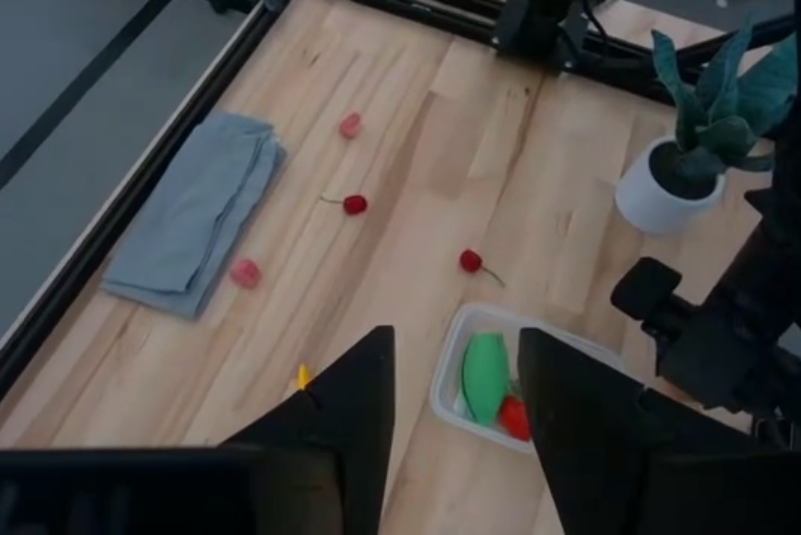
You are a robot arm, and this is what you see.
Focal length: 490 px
Along whichever side is longest, how long is the grey cloth near (196, 210) in metres?
Answer:
0.249 meters.
How far back from the lens is the grey cloth near (196, 210) in metres?
Answer:
0.556 meters.
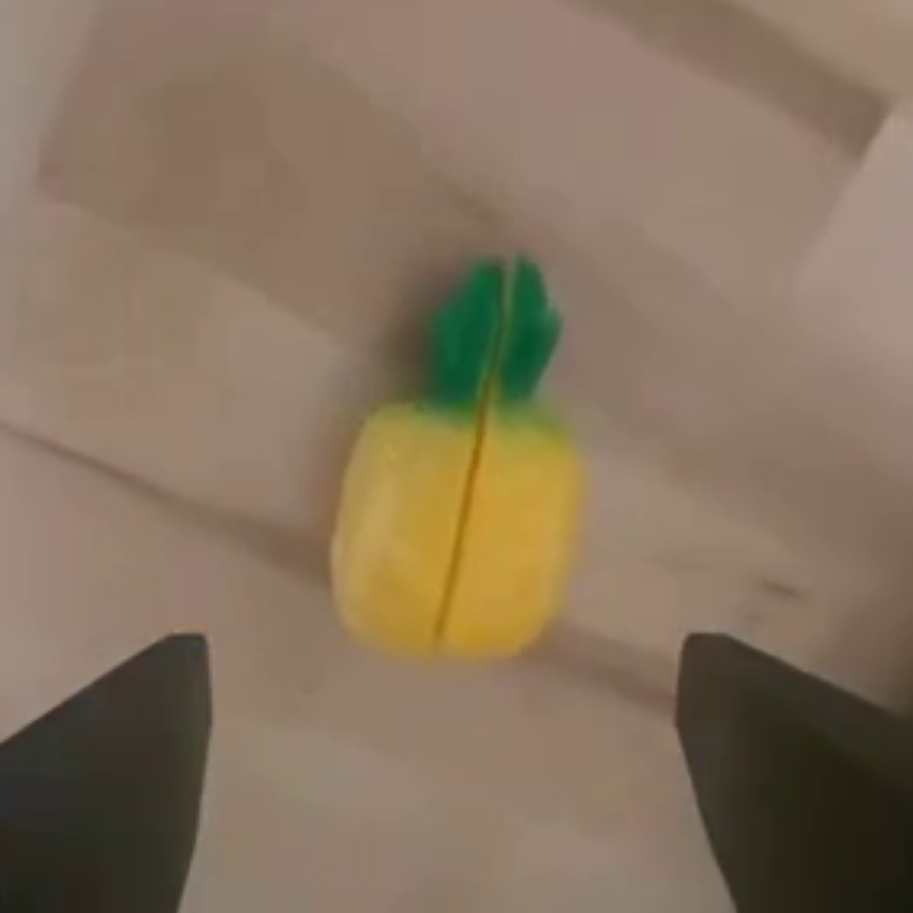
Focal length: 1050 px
Along whichever side is longest, how long is the small yellow pineapple toy in metres?
Answer:
0.079 meters.
How far back from the lens is the small yellow pineapple toy in metres?
Answer:
0.196 meters.
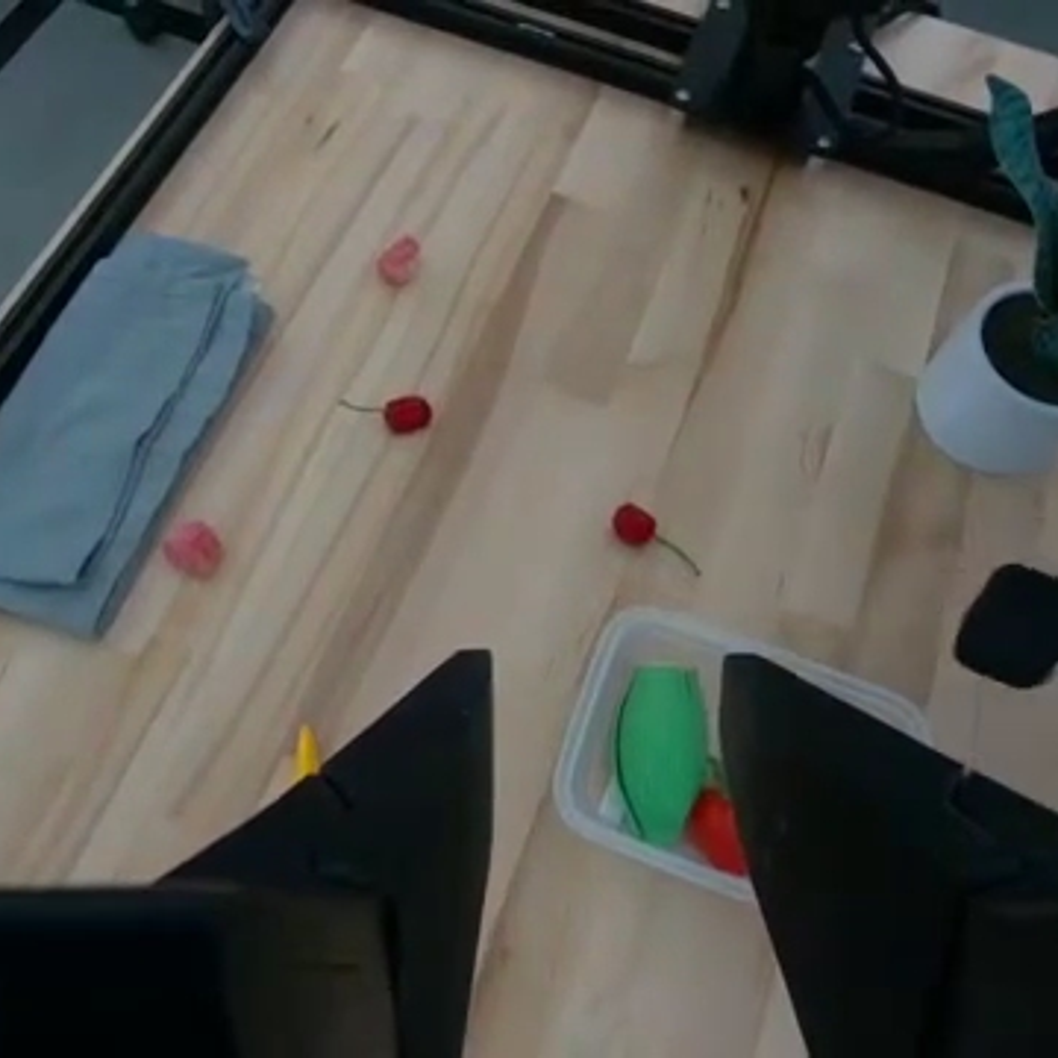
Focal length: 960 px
How far back from the lens is the grey cloth in metres?
Answer:
0.533 meters.
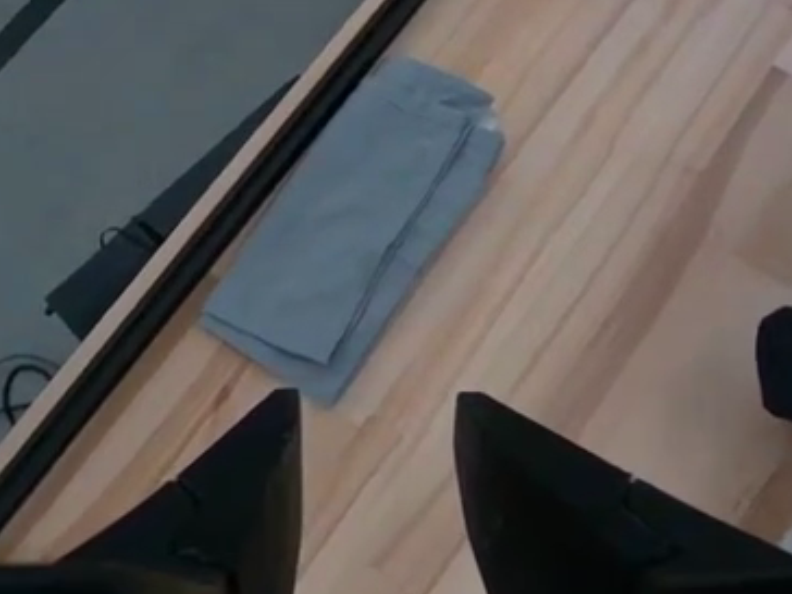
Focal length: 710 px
How far back from the lens is the grey cloth in metres?
Answer:
0.506 meters.
